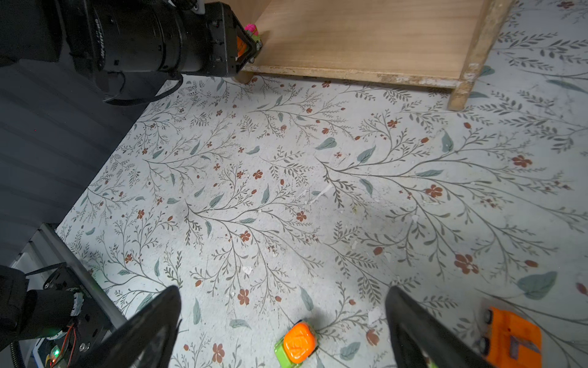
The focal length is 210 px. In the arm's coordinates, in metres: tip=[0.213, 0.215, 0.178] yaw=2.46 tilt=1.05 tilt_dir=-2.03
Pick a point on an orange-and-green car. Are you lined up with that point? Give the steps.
Orange-and-green car: at (297, 346)
Going straight down, the gripper lands at: (333, 304)
Error right in the image ≈ -0.034 m
Error up in the image ≈ -0.033 m
Image right, in the arm's axes = (cos(yaw), sin(yaw)) = (cos(2.46), sin(2.46)) = (-0.777, 0.630)
Image up, in the arm's axes = (-sin(yaw), cos(yaw)) = (-0.630, -0.777)
Move = error right × image right + error up × image up = -0.034 × (-0.777, 0.630) + (-0.033) × (-0.630, -0.777) = (0.047, 0.004) m
New position = tip + move = (0.213, 0.215) + (0.047, 0.004) = (0.260, 0.219) m
Distance to move = √(0.047² + 0.004²) = 0.047 m
Lined up (within 0.02 m)? 0.047 ≥ 0.02, so no
